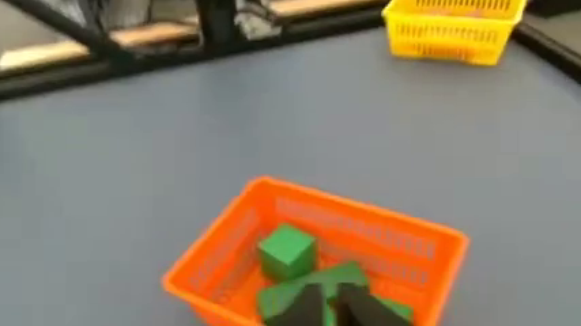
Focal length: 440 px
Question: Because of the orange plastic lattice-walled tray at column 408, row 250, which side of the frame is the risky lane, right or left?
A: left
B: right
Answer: B

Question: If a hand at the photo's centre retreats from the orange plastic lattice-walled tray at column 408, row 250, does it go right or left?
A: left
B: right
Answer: A

